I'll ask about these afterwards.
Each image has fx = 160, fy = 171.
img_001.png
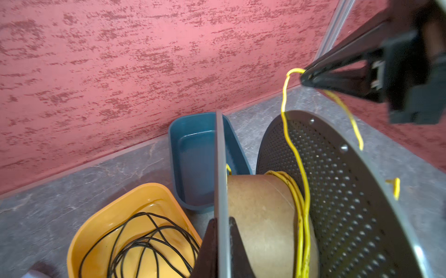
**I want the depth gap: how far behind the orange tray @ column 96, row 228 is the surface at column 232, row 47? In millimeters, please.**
150

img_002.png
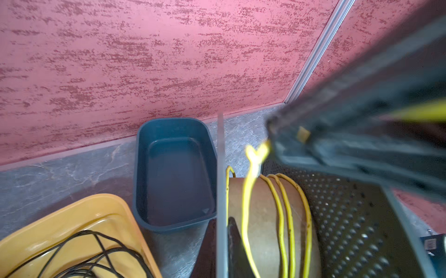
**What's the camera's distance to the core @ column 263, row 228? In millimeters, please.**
101

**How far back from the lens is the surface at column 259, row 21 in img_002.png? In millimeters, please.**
403

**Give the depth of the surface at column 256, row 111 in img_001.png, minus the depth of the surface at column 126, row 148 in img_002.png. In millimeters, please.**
175

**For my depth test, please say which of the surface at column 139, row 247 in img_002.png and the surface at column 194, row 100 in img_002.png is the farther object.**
surface at column 194, row 100 in img_002.png

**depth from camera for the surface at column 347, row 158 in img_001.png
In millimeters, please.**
77

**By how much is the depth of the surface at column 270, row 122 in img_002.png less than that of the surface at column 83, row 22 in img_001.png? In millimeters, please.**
200

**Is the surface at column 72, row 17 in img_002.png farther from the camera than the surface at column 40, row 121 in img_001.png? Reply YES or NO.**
NO

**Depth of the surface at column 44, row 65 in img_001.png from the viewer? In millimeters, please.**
266

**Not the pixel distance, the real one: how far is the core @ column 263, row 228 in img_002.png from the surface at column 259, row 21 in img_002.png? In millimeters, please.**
458

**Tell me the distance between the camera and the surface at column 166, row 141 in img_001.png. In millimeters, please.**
462

